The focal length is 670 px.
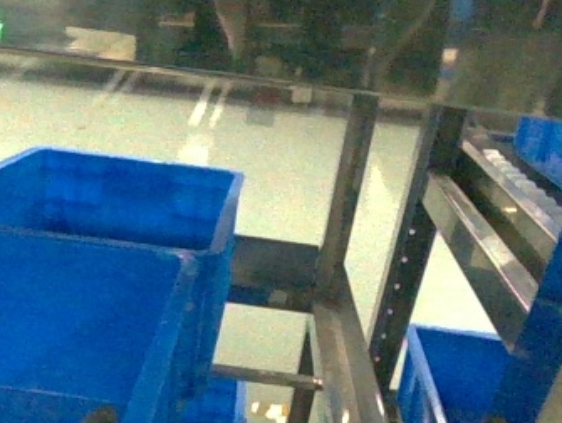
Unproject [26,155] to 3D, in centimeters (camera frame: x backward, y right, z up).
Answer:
(-96.7, -37.2, 8.2)

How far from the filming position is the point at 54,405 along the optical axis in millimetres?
608

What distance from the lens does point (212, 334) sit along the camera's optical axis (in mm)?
758

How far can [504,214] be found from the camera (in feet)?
2.570

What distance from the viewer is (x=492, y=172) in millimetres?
854

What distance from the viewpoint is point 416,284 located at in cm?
101.6

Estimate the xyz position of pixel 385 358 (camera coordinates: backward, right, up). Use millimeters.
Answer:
(-1082, 167, -238)

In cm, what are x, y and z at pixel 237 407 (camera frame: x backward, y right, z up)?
(-111.9, -7.5, -33.4)

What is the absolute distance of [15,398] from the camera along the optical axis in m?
0.607

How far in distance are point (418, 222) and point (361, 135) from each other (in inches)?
5.96

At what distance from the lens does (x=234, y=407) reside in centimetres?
113.7

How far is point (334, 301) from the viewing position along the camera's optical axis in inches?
38.46

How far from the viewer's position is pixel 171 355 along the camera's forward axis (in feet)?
1.392
